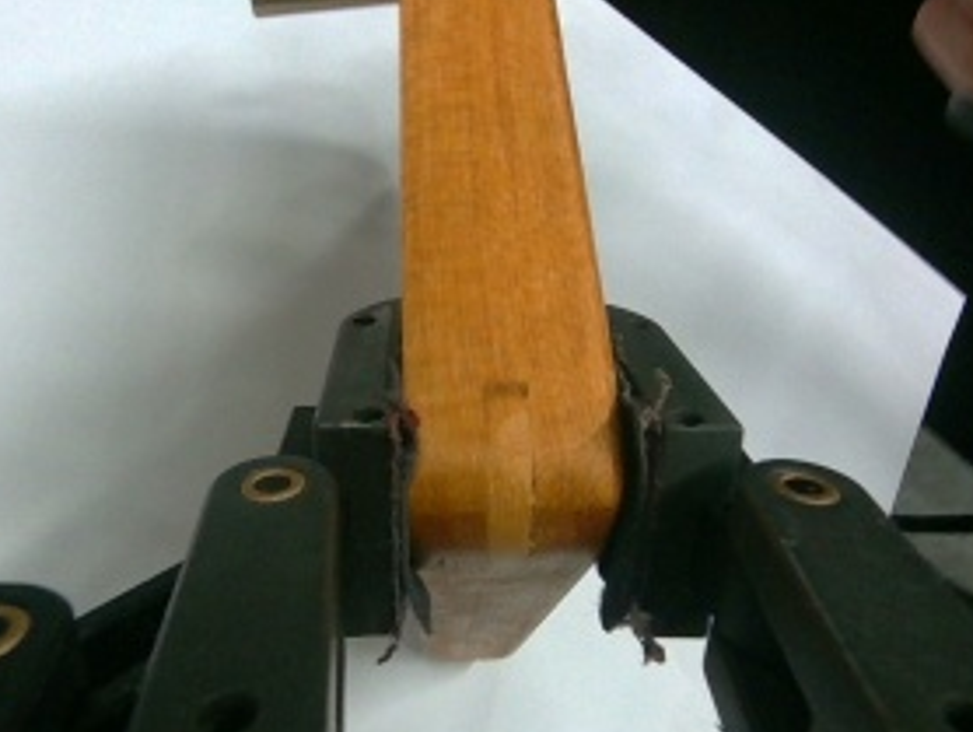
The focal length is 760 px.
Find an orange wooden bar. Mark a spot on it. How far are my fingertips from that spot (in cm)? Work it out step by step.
Where the fingertips would meet: pixel (488, 394), depth ≈ 11.4 cm
Orange wooden bar: pixel (495, 187), depth ≈ 9.3 cm
Forward = object depth − fingertip depth = 9.3 − 11.4 = -2.1 cm
Right of the fingertips ≈ -0.1 cm
Down from the fingertips ≈ -2.7 cm
Distance = √(forward² + right² + down²) = √((-2.1)² + (-0.1)² + (-2.7)²) = 3.4 cm
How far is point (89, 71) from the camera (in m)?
0.23
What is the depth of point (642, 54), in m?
0.39
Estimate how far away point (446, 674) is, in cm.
17.1
